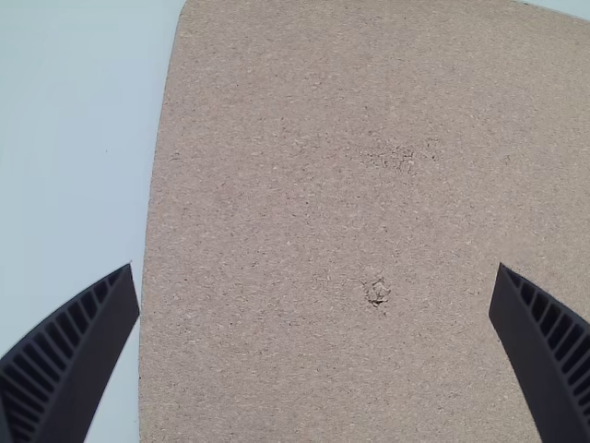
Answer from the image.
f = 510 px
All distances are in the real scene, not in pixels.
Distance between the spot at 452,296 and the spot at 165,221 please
15.4cm
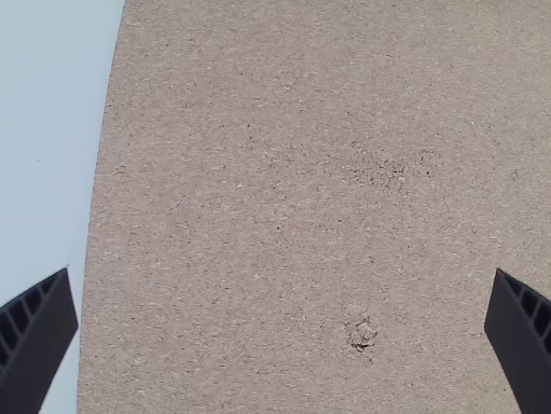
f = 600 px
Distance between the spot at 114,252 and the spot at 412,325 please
13.2cm
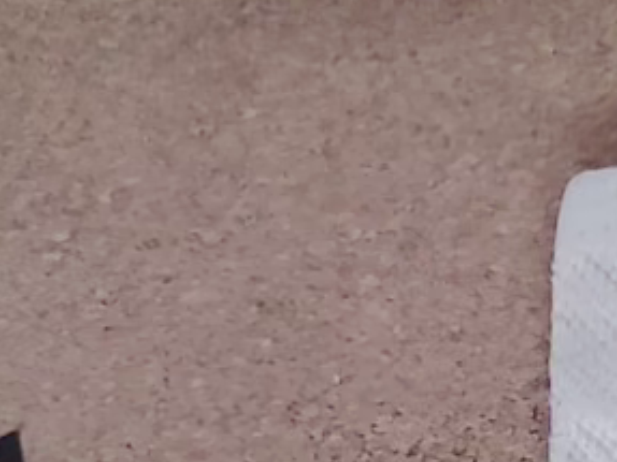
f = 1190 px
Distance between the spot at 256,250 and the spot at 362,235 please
1.4cm
